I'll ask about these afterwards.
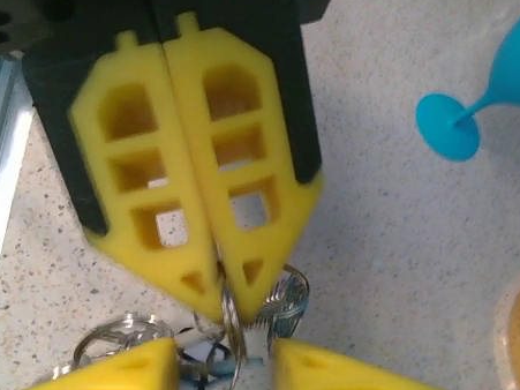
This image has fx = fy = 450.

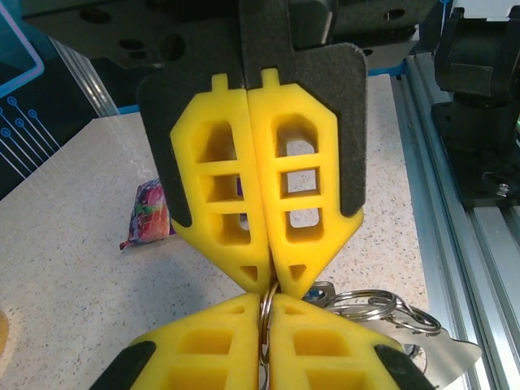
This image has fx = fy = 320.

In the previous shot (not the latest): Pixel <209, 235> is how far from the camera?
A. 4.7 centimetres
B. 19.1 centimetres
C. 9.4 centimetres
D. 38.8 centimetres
C. 9.4 centimetres

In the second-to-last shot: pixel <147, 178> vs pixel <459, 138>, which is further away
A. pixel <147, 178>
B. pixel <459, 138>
B. pixel <459, 138>

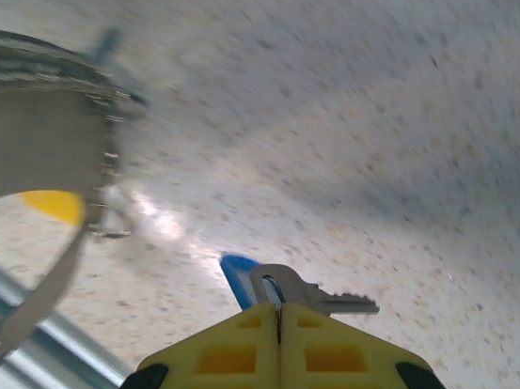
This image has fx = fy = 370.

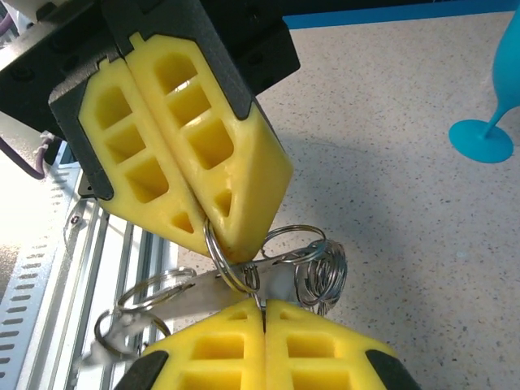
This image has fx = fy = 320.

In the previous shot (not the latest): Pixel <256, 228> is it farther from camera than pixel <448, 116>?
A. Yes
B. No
A. Yes

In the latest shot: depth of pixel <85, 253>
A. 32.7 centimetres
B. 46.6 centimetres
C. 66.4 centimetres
A. 32.7 centimetres

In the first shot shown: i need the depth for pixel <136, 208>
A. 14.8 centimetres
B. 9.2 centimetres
B. 9.2 centimetres

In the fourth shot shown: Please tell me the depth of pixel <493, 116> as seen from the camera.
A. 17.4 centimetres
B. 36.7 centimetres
B. 36.7 centimetres

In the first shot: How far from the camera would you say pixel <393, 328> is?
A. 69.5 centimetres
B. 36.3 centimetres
B. 36.3 centimetres

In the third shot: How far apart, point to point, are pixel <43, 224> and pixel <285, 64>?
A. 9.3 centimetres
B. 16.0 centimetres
B. 16.0 centimetres

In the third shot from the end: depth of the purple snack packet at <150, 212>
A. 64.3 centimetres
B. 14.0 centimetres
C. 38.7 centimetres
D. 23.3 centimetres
C. 38.7 centimetres

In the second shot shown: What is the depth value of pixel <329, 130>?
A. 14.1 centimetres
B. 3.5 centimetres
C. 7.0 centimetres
C. 7.0 centimetres

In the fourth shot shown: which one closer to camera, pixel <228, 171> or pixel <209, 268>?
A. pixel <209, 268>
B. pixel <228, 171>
B. pixel <228, 171>

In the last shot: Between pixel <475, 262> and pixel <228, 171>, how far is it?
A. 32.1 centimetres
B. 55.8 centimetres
A. 32.1 centimetres

